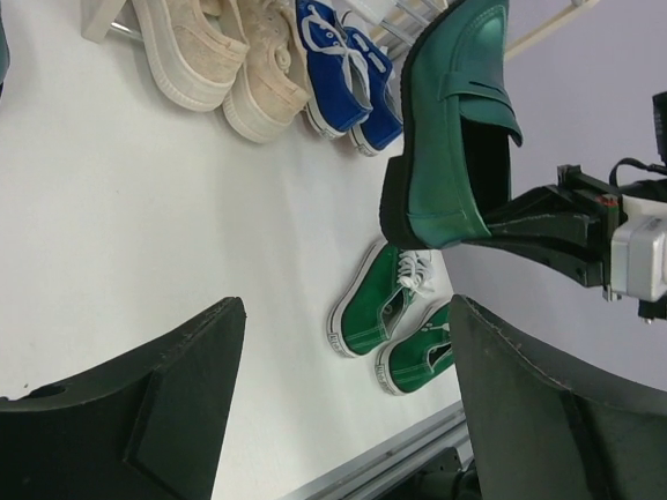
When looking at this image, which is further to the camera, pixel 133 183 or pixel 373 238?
pixel 373 238

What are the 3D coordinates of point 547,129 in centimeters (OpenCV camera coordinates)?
(35.6, -20.0, 74.0)

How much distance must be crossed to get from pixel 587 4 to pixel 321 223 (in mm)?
422

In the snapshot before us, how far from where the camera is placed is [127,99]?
460mm

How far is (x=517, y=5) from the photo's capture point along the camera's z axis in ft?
2.52

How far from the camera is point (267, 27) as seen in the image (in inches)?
19.83

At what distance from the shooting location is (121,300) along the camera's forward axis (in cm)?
39.0

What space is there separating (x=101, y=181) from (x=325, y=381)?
12.36 inches

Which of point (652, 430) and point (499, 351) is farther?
point (499, 351)

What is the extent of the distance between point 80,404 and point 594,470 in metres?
0.07

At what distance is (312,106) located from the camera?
0.61 metres

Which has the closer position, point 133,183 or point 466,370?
point 466,370

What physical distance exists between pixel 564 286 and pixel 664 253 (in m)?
0.51

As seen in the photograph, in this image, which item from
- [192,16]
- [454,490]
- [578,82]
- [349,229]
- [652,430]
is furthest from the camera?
[578,82]

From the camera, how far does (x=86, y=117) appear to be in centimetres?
42.3

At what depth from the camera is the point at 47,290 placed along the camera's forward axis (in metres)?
0.35

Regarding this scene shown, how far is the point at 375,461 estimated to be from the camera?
0.54 metres

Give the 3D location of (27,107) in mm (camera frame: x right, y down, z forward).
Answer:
(-263, -122, 388)

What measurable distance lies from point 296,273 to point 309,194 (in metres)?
0.12

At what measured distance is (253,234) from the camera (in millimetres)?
518

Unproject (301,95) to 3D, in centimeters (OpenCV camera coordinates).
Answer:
(-3.6, -17.2, 50.3)

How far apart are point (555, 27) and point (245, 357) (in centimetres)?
54.9

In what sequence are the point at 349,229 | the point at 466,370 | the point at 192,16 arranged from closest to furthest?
the point at 466,370 < the point at 192,16 < the point at 349,229
